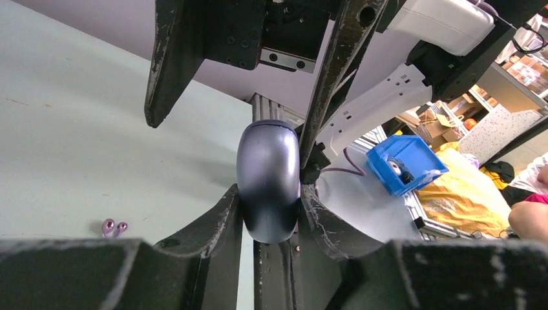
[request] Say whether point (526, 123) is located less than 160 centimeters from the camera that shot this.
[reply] no
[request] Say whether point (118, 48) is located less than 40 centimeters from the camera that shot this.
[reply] no
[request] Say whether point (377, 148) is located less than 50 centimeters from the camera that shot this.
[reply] no
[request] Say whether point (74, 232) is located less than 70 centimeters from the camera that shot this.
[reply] yes
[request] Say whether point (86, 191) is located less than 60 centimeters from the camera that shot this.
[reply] yes
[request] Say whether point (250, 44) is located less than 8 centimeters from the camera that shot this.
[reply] no
